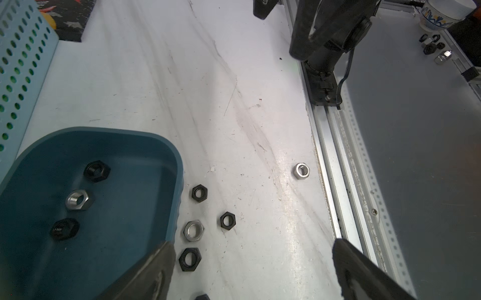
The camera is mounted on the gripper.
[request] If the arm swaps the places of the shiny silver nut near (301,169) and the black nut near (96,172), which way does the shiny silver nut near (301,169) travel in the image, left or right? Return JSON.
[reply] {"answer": "left"}
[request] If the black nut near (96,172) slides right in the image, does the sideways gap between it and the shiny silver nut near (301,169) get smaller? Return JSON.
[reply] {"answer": "yes"}
